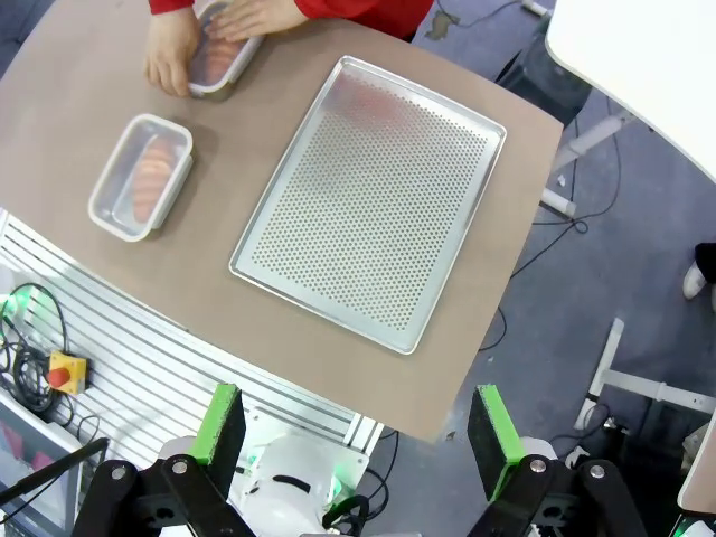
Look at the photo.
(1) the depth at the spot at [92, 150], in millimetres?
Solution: Around 602 mm
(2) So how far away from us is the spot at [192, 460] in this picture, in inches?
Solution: Around 3.5 in
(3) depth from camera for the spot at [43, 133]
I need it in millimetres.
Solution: Around 600 mm
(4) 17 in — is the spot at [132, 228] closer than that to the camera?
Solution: No
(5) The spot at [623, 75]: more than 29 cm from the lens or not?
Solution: Yes
